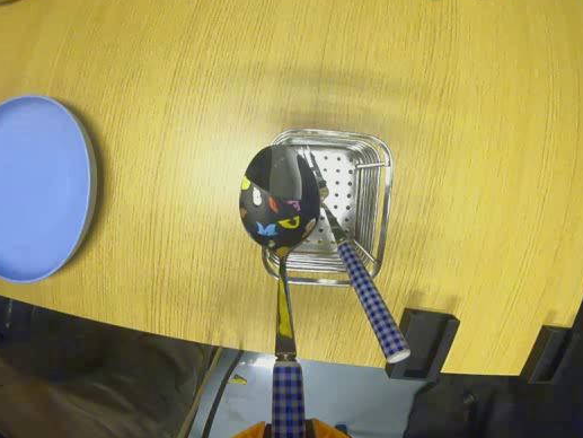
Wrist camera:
Could you work out the distance between the spoon seen at (280, 200) and the spot at (209, 93)? Measure in cm.
=> Roughly 20.4 centimeters in a straight line.
Is the wooden table seen at (193, 64) or the spoon seen at (280, 200) the nearer one?
=> It's the spoon.
depth from camera for the spot at (29, 216)
Measure in cm.
=> 32.3 centimeters.
Guess how far the spot at (465, 299) is from the lens. Measure in cm.
=> Looks like 33.5 centimeters.
I want to know how far the blue plate seen at (24, 187) is from the camera. Measure in cm.
=> I'd say 32.0 centimeters.
How far is the spot at (209, 93) from where the picture was taken? Measure in cm.
=> I'd estimate 31.3 centimeters.
camera to the spot at (236, 338) distance pls
Measure in cm.
=> That's 34.3 centimeters.
depth from camera for the spot at (157, 222)
Measure in cm.
=> Maybe 33.2 centimeters.
